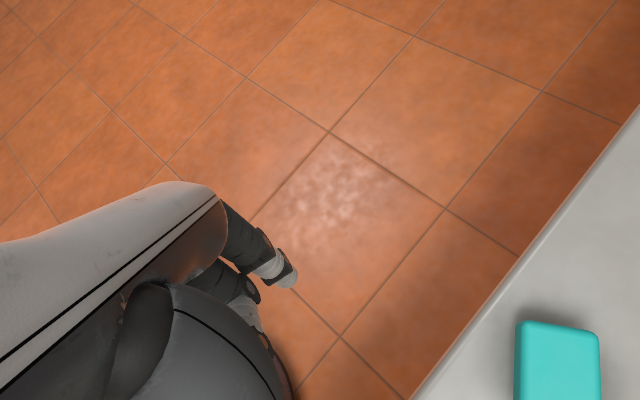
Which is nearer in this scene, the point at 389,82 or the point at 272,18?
the point at 389,82

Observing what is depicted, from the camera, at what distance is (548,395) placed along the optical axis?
0.298m

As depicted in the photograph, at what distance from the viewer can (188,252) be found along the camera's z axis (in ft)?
0.407

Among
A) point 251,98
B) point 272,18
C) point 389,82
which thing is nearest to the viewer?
point 389,82

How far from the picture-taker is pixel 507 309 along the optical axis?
364 millimetres

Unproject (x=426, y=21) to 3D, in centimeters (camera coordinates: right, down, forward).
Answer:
(49.2, -82.4, 165.3)

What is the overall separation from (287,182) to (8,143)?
6.368ft

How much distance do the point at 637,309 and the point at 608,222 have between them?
0.280 feet

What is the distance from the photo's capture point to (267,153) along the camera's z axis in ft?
5.377

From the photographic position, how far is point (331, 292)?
1.328 meters

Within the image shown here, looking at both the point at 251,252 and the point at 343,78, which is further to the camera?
the point at 343,78

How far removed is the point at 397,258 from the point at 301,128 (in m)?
0.732

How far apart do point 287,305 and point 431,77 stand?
111.9 cm

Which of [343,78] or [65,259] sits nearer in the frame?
[65,259]

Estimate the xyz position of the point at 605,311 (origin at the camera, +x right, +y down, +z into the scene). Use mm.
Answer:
(272, 106, 341)

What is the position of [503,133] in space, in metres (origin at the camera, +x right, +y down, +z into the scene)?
(0.697, -0.253, 1.360)

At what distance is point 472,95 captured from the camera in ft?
4.768

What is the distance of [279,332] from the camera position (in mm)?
1329

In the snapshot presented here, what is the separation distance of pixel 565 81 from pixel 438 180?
613 mm

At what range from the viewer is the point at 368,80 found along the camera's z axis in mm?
1626

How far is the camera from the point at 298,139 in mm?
1618

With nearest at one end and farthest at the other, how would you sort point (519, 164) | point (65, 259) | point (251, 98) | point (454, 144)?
point (65, 259), point (519, 164), point (454, 144), point (251, 98)

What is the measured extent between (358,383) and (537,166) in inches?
38.69
